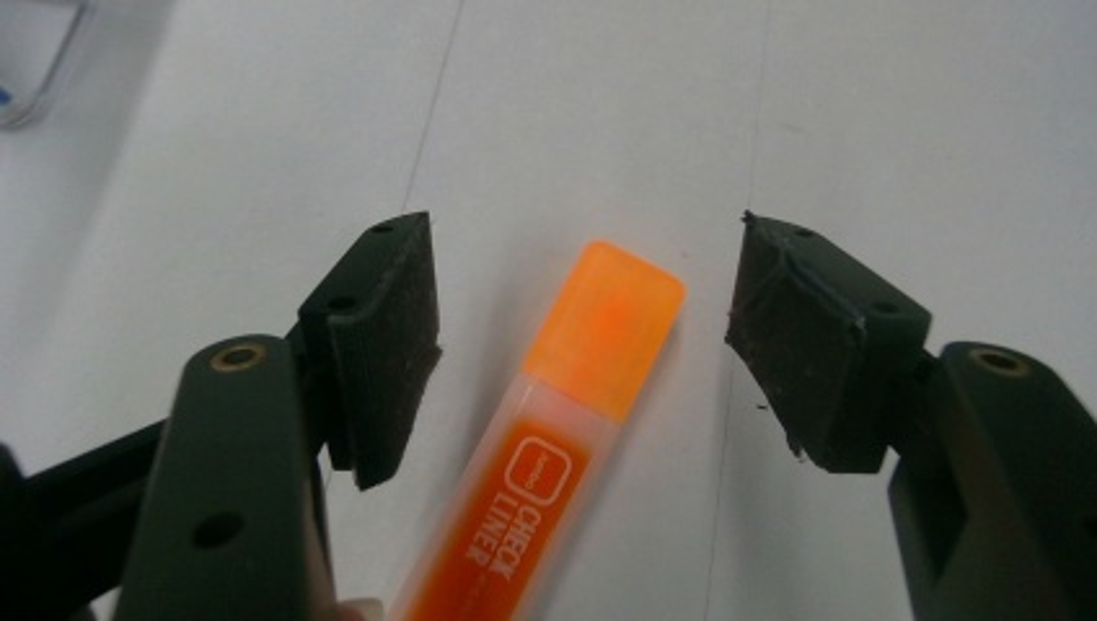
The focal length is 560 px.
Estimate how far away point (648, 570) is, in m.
0.130
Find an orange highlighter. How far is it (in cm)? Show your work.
Location: (549, 435)
Endpoints: (489, 425), (591, 480)
Apparent size = sqrt((591 - 489)**2 + (480 - 425)**2) = 116 px
Actual size ~ 2.5 cm
Depth = focal length * actual size / apparent size = 560 * 2.5 / 116 = 12.1 cm
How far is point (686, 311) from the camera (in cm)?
14.6
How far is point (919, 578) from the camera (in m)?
0.068
